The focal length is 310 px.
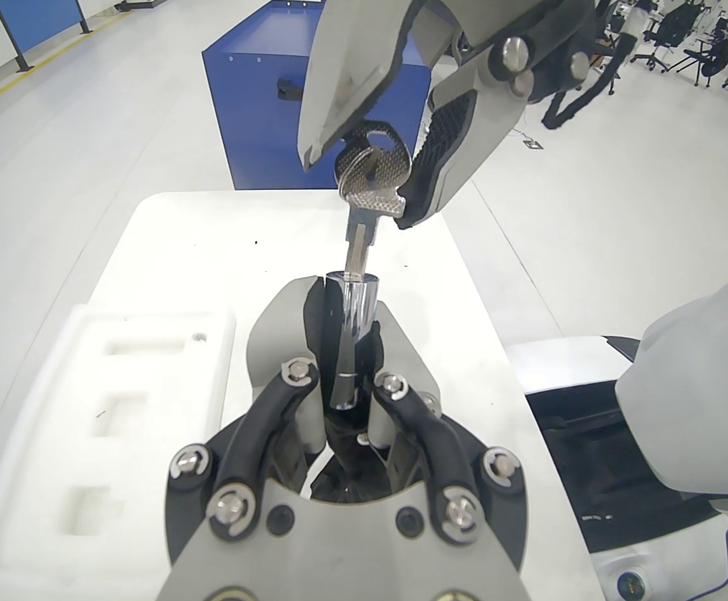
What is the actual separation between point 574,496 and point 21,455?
89.9cm

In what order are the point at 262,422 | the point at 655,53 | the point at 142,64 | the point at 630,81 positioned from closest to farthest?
the point at 262,422
the point at 142,64
the point at 630,81
the point at 655,53

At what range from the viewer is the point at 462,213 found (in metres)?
1.68

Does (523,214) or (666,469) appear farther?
(523,214)

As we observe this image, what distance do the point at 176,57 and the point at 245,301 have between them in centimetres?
369.3

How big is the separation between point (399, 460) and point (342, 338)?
4.3 centimetres

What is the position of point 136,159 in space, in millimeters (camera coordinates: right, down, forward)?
(-1339, -839, 1687)

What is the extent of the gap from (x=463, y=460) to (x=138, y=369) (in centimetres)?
39.4

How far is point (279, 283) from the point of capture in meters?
0.48

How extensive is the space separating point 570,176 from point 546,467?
7.546 ft

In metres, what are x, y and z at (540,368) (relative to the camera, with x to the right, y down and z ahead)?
(0.417, 0.161, 0.725)

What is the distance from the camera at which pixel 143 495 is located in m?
0.26

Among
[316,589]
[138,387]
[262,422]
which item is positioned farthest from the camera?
[138,387]

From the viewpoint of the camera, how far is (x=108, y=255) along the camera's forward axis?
123.4 cm

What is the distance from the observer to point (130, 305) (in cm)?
41.6

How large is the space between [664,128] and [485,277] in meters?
3.28

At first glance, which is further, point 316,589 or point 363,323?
point 363,323

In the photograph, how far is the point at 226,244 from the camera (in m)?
0.52

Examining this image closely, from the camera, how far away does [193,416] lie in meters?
0.31

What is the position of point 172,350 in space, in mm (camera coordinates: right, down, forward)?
(-234, 61, 354)

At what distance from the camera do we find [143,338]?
359 millimetres

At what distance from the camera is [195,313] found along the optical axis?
0.39 m
